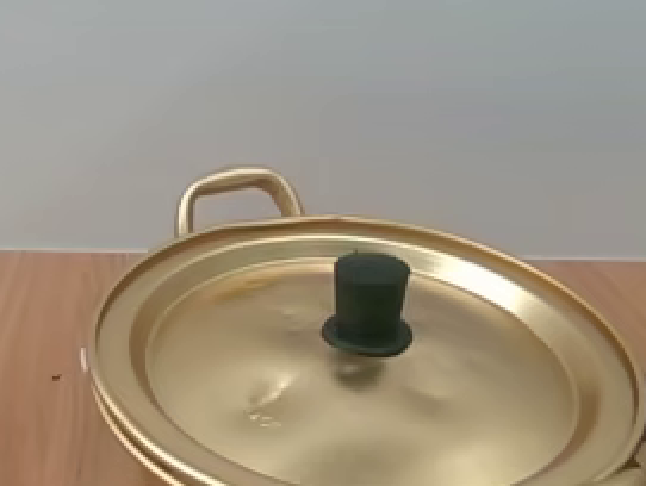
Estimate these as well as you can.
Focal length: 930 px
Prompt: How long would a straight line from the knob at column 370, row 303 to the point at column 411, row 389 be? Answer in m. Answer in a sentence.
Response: It comes to 0.028 m.

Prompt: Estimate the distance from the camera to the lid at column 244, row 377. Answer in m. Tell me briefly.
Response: Close to 0.274 m.

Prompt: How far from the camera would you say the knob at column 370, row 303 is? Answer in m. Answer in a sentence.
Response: I'd say 0.280 m.

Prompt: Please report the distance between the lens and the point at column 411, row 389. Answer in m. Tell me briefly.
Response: Depth: 0.271 m.

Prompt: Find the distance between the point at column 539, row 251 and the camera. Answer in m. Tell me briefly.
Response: Approximately 0.527 m.

